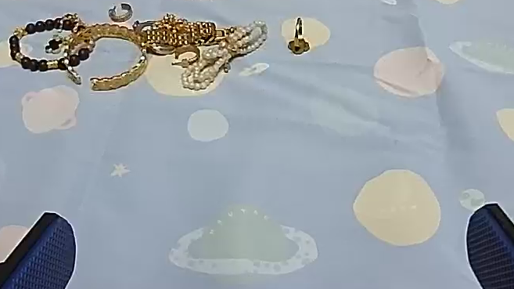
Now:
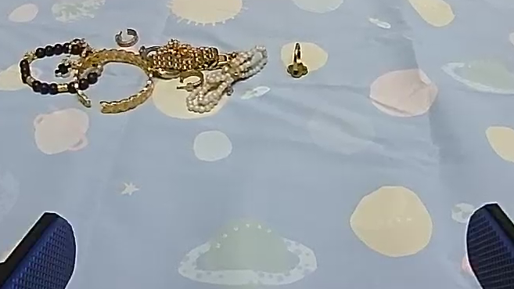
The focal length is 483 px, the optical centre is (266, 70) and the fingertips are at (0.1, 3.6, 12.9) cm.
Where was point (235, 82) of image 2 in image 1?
[233, 58]
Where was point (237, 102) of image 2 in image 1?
[234, 80]
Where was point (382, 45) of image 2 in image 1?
[387, 23]
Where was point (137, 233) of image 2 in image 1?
[128, 218]
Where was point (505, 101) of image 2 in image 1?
out of view
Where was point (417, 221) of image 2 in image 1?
[423, 208]
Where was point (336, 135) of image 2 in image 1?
[338, 116]
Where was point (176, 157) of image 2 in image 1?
[170, 138]
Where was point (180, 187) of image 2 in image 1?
[173, 169]
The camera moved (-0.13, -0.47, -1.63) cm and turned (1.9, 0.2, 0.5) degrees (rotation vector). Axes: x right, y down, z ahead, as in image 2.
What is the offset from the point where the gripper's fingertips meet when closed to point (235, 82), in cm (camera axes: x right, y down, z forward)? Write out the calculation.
Match in image 1: (233, 58)
Lens distortion: small
With the camera's turn undone = (233, 58) rotated by (-1.9, -0.2, -0.5) degrees = (231, 74)
Disparity in y = 74 - 82 = -8 px, too small to triangulate
Depth by eye: about 34.5 cm
Right of the camera = (x - centre x) * depth / focal length = (235 - 266) * 34.5 / 483 = -2.2 cm
Down from the camera = (y - centre y) * depth / focal length = (82 - 70) * 34.5 / 483 = 0.9 cm
Offset = (right, down, depth) - fingertips = (-2.2, 0.9, 34.5) - (0.1, 3.6, 12.9) = (-2.3, -2.7, 21.6) cm
Between the fingers? no
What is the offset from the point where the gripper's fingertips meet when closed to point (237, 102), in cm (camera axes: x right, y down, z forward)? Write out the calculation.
Match in image 1: (234, 80)
Lens distortion: small
With the camera's turn undone = (234, 80) rotated by (-1.9, -0.2, -0.5) degrees = (232, 96)
Disparity in y = 96 - 102 = -6 px, too small to triangulate
Depth by eye: about 33.0 cm
Right of the camera = (x - centre x) * depth / focal length = (237 - 266) * 33.0 / 483 = -2.0 cm
Down from the camera = (y - centre y) * depth / focal length = (102 - 70) * 33.0 / 483 = 2.2 cm
Offset = (right, down, depth) - fingertips = (-2.0, 2.2, 33.0) - (0.1, 3.6, 12.9) = (-2.1, -1.4, 20.1) cm
Between the fingers? no
